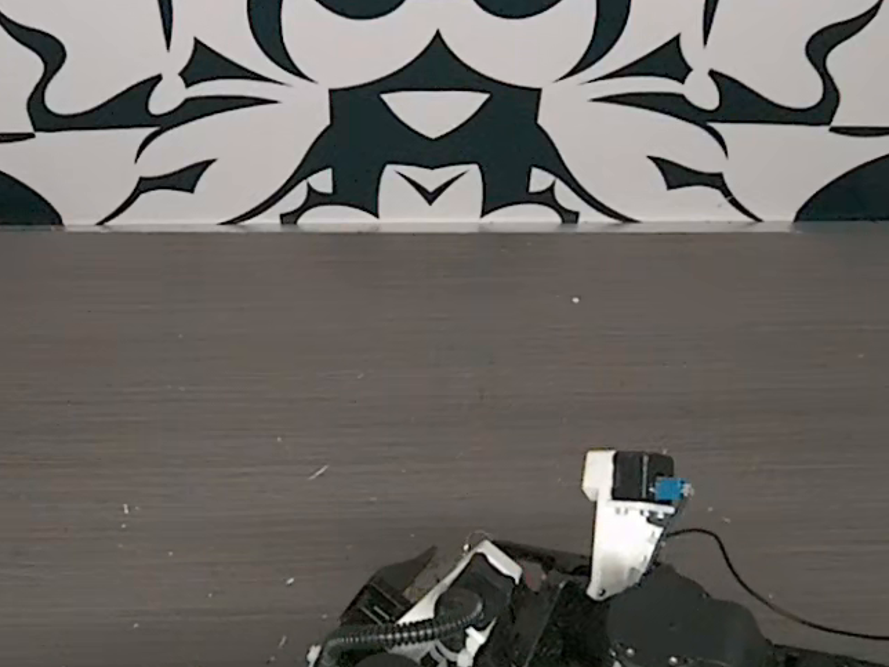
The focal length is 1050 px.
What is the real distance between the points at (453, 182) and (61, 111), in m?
0.45
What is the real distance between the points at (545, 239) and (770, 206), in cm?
27.5
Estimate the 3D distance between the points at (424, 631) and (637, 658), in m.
0.12
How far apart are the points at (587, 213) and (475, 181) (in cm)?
14.8
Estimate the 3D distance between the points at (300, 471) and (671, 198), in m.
0.57
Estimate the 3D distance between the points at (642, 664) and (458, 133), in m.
0.77
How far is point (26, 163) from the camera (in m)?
1.21
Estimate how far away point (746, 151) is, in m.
1.20
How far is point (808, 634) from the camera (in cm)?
66.6
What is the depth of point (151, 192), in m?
1.23
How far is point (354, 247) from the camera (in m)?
1.25
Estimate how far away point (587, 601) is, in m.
0.63
